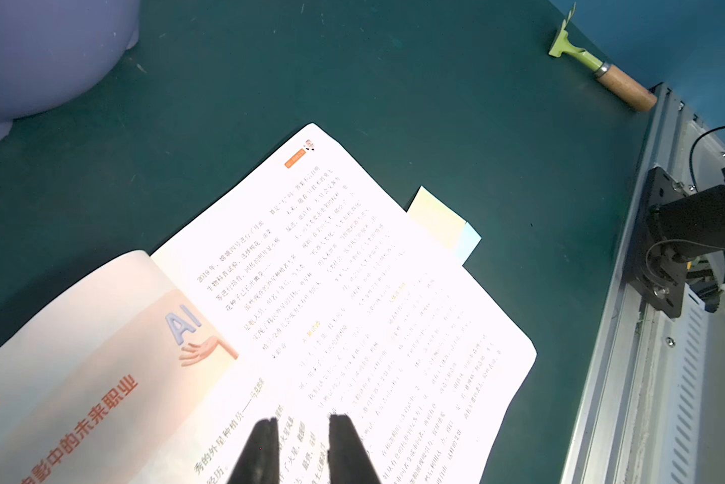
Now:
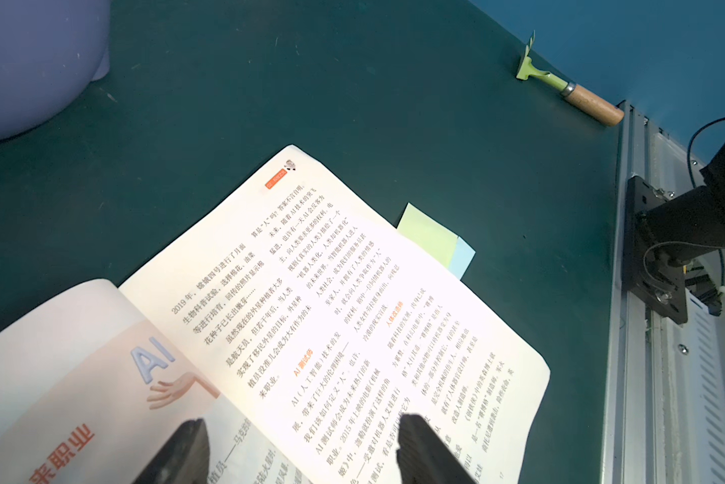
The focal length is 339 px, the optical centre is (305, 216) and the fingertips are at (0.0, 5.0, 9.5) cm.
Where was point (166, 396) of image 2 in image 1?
[195, 356]
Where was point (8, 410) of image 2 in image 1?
[68, 359]
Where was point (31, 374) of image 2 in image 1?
[86, 331]
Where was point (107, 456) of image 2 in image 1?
[149, 401]
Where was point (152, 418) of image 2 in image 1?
[183, 374]
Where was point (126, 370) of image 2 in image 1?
[162, 332]
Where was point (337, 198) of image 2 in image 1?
[351, 180]
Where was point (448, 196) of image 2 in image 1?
[460, 181]
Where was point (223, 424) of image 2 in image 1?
[241, 381]
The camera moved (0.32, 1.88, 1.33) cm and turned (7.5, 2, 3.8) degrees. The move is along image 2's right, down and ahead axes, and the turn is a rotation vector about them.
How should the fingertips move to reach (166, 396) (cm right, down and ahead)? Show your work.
Same point in image 1: (195, 356)
Lens distortion: small
Without the rotation = (195, 356) rotated by (-7.5, -2, -3.8) degrees = (186, 422)
Parallax in y = 422 - 396 = 26 px
Pixels from centre = 422 - 216 = 206 px
Depth = (focal length * move down - pixels from centre * move ahead) / parallax = (339 * 1.88 - 206 * 1.33) / 26 = (637.32 - 273.98) / 26 = 363.34 / 26 = 14.0 cm
Right of the camera: about -5.7 cm
Down from the camera: about 6.9 cm
Offset = (right, down, depth) - fingertips = (-5.7, 6.9, 14.0) - (0.0, 5.0, 9.5) = (-5.7, 1.9, 4.5) cm
Between the fingers? no
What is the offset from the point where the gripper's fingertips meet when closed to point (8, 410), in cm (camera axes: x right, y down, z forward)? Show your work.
Same point in image 1: (68, 359)
Lens distortion: small
Without the rotation = (68, 359) rotated by (-7.5, -2, -3.8) degrees = (44, 437)
Parallax in x = 44 - 8 = 36 px
Pixels from centre = 44 - 305 = -261 px
Depth = (focal length * move right - pixels from centre * move ahead) / parallax = (339 * 0.32 - (-261) * 1.33) / 36 = (108.48 - (-347.13)) / 36 = 455.61 / 36 = 12.7 cm
Right of the camera: about -11.2 cm
Down from the camera: about 6.8 cm
Offset = (right, down, depth) - fingertips = (-11.2, 6.8, 12.7) - (0.0, 5.0, 9.5) = (-11.2, 1.8, 3.2) cm
Between the fingers? no
